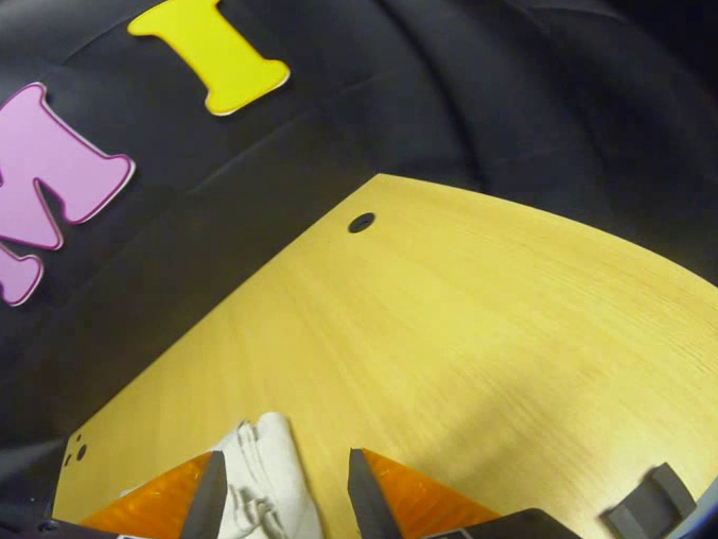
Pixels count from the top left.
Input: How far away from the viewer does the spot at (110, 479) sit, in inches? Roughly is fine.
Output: around 14 inches
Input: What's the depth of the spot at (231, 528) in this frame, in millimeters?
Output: around 193 millimeters
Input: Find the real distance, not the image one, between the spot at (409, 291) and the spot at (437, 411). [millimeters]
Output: around 170 millimeters
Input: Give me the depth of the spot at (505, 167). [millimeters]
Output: around 599 millimeters
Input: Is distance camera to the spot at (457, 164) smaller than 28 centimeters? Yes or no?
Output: no
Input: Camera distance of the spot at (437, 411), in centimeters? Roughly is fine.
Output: around 25 centimeters
